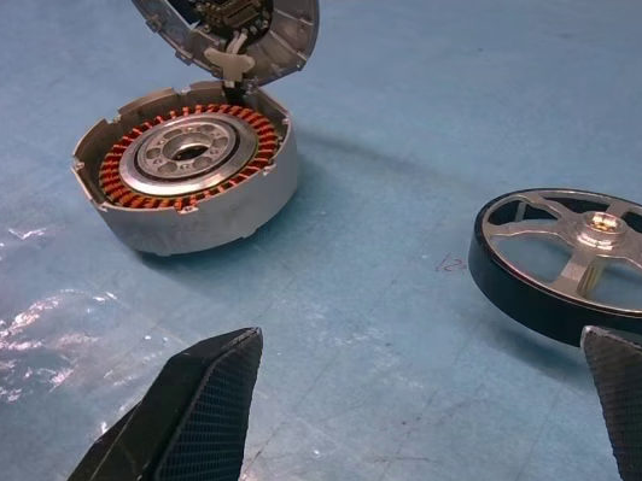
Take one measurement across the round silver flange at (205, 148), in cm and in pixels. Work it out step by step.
Real span ≈ 6.3 cm
Endpoints: (121, 177), (253, 132)
Span in the image = √((253 − 121)² + (177 − 132)²) = 139 px
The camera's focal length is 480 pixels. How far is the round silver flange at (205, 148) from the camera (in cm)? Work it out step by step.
Depth = focal length × real span / span in the image = 480 × 6.3 / 139 = 21.8 cm
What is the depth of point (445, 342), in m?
0.182
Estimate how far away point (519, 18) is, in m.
0.357
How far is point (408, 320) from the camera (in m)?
0.190
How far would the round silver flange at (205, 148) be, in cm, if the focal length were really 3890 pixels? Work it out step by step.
Depth = focal length × real span / span in the image = 3890 × 6.3 / 139 = 176.3 cm
